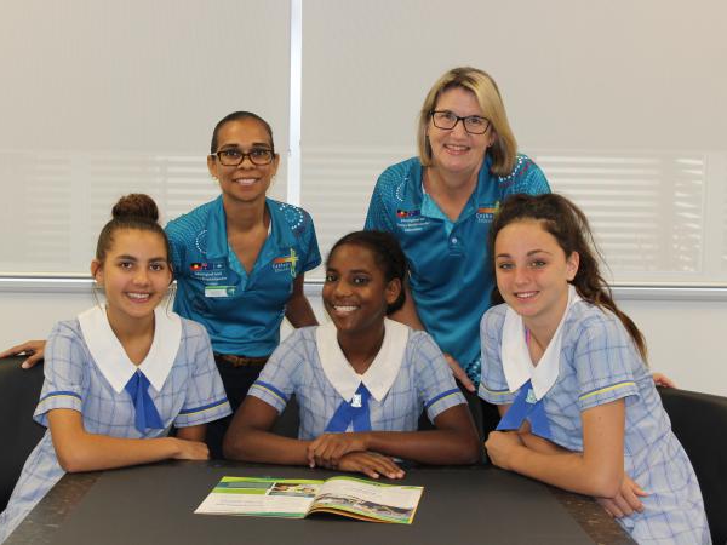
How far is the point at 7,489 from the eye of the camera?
236cm

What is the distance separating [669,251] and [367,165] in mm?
1070

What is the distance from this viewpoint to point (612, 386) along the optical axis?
196cm

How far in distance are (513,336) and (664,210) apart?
58.9 inches

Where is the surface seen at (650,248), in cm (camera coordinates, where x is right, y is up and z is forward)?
(98, 8, 350)

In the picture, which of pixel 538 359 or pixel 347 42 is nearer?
pixel 538 359

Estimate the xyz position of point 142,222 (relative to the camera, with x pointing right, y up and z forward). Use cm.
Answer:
(-52, 12, 239)

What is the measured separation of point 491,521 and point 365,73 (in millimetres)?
2026

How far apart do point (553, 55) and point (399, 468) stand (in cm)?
186

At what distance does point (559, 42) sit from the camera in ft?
11.2

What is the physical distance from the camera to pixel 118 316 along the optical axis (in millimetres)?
2300

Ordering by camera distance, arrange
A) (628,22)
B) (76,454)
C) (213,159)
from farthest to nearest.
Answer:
(628,22), (213,159), (76,454)

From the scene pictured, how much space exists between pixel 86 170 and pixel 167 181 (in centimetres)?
27

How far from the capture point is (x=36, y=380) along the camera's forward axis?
2.42 m

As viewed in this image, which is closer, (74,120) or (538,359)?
(538,359)

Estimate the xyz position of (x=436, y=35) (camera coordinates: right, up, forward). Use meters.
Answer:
(0.24, 0.78, 3.39)

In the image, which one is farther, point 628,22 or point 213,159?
point 628,22

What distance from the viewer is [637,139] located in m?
3.44

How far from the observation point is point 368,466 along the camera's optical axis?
2.00m

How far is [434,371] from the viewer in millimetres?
2387

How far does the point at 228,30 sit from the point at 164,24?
212 millimetres

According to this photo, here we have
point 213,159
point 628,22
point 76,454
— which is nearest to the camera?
point 76,454

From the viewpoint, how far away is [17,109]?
11.1 ft
